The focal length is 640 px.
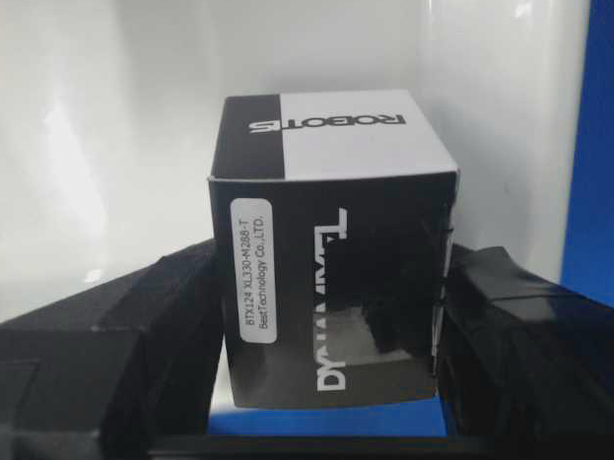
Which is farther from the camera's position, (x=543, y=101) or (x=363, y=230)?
(x=543, y=101)

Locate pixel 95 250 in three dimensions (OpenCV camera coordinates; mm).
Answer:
(-63, 6, 191)

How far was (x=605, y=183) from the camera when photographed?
0.642 ft

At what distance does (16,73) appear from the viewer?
16.4 centimetres

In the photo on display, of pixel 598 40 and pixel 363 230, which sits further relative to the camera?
pixel 598 40

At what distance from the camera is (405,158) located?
0.12 metres

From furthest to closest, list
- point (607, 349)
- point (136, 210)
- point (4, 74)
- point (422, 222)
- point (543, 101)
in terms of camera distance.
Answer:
point (136, 210) > point (4, 74) > point (543, 101) > point (422, 222) > point (607, 349)

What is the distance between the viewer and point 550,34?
5.31 inches

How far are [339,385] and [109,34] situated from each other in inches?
4.04

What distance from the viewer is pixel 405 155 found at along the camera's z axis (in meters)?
0.12

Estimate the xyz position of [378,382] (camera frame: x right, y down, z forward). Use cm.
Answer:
(1.6, 3.3, 14.0)

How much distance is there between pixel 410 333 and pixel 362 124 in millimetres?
46

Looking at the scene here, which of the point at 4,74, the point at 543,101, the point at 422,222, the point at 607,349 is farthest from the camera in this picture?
the point at 4,74

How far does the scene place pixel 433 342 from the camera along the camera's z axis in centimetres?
13.5

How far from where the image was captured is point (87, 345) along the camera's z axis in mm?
78

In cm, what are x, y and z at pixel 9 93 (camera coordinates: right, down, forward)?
(-7.8, -3.6, 16.7)

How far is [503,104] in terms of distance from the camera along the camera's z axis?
0.15 metres

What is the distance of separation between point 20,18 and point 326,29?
0.08 meters

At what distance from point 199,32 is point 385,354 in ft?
0.30

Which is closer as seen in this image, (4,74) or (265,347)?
(265,347)

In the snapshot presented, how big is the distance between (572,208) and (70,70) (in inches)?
5.94

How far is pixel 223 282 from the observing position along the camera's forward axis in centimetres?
12.7

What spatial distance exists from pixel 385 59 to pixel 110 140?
0.252 ft
